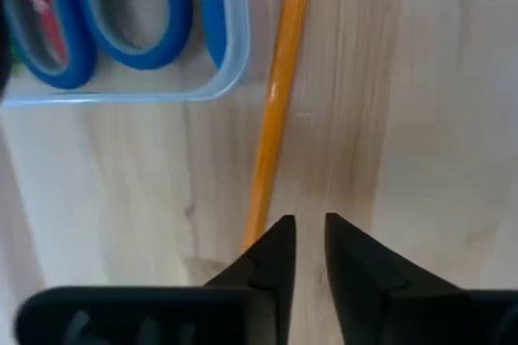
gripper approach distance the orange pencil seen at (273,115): 1.9 cm
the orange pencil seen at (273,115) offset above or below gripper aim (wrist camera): 3.7 cm up
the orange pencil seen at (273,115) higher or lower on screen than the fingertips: Higher
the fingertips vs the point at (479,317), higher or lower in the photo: Higher
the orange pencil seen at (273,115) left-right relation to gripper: Left
